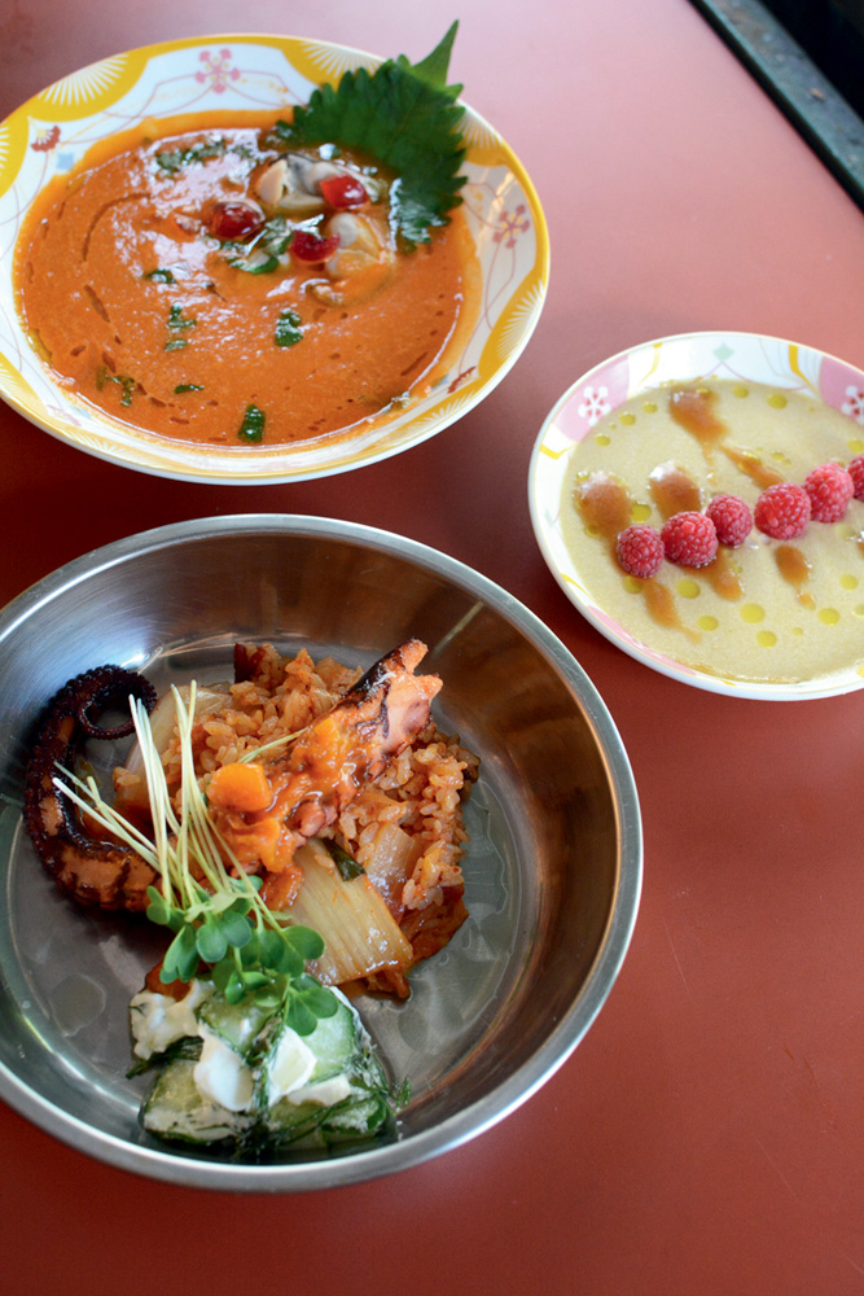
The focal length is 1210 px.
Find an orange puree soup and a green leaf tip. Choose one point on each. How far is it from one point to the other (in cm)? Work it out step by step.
Orange puree soup: pixel (238, 289), depth ≈ 47.1 cm
Green leaf tip: pixel (397, 134), depth ≈ 49.8 cm
Difference across the image ≈ 9.4 cm
Depth difference = 49.8 - 47.1 = 2.7 cm
Total distance = sqrt(difference across the image^2 + depth difference^2) = sqrt(9.4^2 + 2.7^2) = 9.8 cm
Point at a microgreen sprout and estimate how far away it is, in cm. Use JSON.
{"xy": [210, 889], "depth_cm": 33.9}
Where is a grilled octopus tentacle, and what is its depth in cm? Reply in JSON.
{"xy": [60, 814], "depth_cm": 35.0}
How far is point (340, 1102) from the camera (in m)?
0.306
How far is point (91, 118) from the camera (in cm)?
48.3
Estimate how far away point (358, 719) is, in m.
0.345
